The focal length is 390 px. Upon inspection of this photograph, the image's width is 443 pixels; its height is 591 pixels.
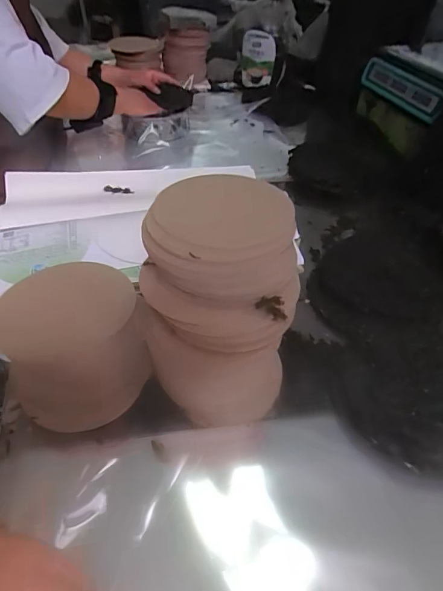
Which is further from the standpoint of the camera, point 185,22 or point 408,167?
point 185,22

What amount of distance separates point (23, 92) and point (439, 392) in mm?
750

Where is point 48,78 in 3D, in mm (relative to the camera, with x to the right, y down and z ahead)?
(-273, -342, 622)

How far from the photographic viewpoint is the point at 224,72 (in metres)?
1.373

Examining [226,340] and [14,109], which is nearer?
[226,340]

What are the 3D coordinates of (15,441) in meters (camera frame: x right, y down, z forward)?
(-0.230, 0.163, 0.441)

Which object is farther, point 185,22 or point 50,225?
point 185,22

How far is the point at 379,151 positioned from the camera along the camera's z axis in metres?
1.048

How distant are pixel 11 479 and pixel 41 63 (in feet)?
1.981

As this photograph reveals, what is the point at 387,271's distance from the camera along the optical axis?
0.627 metres

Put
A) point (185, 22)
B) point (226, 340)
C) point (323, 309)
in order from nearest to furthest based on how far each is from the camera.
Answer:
1. point (226, 340)
2. point (323, 309)
3. point (185, 22)

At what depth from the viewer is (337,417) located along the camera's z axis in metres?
0.455

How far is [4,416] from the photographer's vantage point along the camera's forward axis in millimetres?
455

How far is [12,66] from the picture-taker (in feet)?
2.026

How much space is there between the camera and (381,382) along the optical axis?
47.7 cm

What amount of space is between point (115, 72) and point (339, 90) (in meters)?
0.722

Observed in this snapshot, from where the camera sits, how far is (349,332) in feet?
1.843

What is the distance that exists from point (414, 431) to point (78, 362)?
0.372m

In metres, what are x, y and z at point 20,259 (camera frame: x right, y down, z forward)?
(-0.292, -0.052, 0.574)

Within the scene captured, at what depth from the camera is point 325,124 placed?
3.834ft

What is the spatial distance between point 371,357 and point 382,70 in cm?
81.8

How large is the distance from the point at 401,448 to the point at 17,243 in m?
0.575

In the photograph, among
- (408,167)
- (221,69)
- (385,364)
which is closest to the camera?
(385,364)
